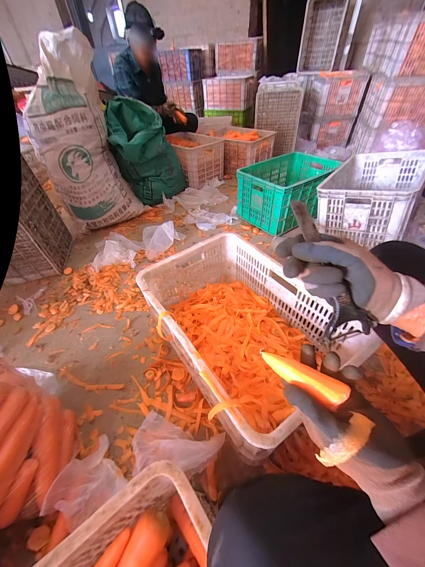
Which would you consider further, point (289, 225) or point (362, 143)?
point (362, 143)

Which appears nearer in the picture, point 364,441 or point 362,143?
point 364,441

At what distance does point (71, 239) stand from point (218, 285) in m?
0.929

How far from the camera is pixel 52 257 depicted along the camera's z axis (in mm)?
1013

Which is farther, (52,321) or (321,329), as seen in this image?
(52,321)

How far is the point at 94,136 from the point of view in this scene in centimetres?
110.0

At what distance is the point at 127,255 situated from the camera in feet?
3.525

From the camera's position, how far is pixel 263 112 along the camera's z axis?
175.7 cm

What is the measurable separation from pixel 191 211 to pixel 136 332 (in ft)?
2.888

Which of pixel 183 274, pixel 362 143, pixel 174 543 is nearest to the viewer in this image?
pixel 174 543

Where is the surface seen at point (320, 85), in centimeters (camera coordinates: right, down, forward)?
(88.9, -163.0, 181.5)

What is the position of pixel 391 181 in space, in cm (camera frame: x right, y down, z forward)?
(93.1, -53.0, 114.8)

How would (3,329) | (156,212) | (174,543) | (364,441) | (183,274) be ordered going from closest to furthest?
(364,441)
(174,543)
(183,274)
(3,329)
(156,212)

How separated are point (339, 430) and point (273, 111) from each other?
2141 mm

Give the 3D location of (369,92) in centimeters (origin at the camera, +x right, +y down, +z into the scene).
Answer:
(118.4, -143.9, 166.6)

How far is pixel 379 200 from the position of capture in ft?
2.731

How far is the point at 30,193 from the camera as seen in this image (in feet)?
3.142

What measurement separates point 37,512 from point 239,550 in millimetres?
522

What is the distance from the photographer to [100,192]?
1172 millimetres

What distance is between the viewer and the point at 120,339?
79.6 centimetres

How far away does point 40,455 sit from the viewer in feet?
1.538

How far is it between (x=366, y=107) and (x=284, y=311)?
1983 mm

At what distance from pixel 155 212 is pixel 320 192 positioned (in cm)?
96.0
